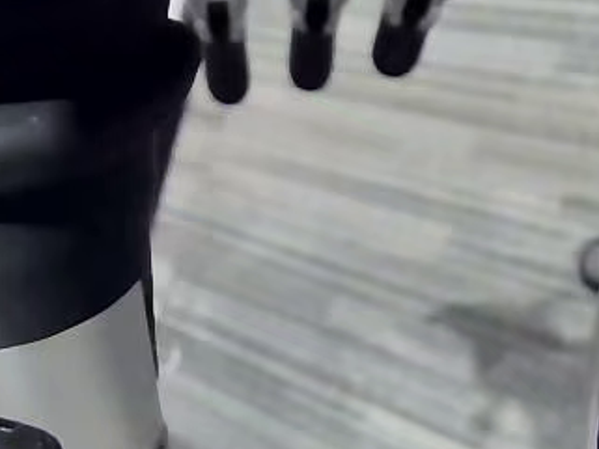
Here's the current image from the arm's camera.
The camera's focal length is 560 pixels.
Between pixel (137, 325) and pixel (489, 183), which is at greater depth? pixel (489, 183)
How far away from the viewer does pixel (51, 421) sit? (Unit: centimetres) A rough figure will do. 7
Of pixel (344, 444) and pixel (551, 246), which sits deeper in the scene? pixel (344, 444)
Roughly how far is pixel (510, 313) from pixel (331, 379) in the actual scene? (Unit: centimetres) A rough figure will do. 20
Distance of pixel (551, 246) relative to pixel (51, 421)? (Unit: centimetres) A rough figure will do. 52
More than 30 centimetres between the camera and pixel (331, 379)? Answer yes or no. Yes.
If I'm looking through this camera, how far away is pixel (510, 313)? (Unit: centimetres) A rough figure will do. 53
